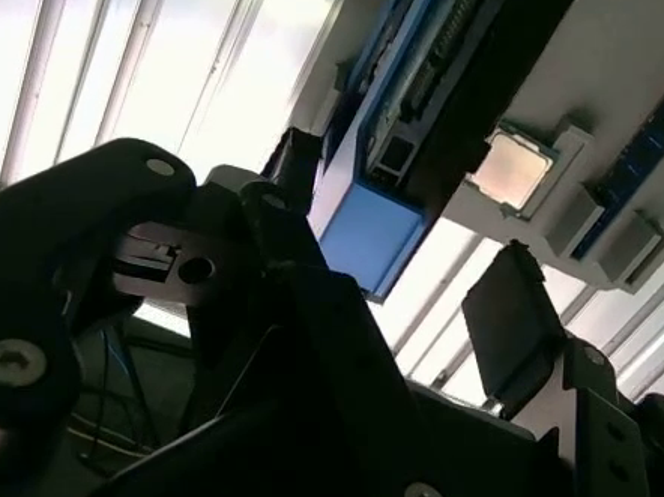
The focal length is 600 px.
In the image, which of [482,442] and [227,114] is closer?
[482,442]

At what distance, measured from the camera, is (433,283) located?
34.8 centimetres

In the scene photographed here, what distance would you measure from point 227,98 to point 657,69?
20.7 cm

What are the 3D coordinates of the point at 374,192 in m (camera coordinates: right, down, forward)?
(0.011, -0.013, 0.145)

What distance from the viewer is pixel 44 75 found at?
0.30 metres

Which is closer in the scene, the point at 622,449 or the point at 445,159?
the point at 622,449

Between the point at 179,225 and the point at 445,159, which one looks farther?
the point at 445,159

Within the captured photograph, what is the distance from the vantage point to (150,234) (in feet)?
0.32

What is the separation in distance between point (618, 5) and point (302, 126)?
0.15 meters

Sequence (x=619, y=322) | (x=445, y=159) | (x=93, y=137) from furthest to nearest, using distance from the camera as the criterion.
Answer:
(x=619, y=322) → (x=93, y=137) → (x=445, y=159)

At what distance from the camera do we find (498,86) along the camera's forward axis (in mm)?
134

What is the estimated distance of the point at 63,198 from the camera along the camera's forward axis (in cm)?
8.7

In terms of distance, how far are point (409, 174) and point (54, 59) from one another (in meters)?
0.23

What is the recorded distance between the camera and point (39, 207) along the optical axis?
8.3 centimetres

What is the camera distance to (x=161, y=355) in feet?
4.61

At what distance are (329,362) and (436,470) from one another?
0.02 meters

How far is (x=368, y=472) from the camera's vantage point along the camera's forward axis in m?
0.06

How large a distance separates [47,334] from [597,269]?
0.32m

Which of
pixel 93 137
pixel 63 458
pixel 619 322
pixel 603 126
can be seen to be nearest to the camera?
pixel 63 458

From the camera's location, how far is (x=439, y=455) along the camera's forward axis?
7.0 cm

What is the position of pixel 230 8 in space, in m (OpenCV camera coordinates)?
(-0.047, -0.111, 0.278)

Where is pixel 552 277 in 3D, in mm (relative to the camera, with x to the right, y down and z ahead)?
(129, 17, 342)

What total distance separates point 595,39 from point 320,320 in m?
0.24
